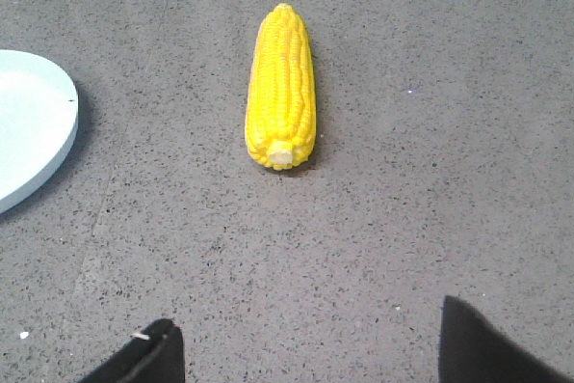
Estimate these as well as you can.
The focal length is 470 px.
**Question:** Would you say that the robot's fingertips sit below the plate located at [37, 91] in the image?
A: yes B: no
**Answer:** A

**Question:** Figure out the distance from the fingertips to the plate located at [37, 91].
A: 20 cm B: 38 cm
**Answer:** B

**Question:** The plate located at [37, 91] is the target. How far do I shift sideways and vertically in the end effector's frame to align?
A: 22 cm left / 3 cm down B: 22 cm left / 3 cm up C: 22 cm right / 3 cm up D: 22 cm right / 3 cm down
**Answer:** B

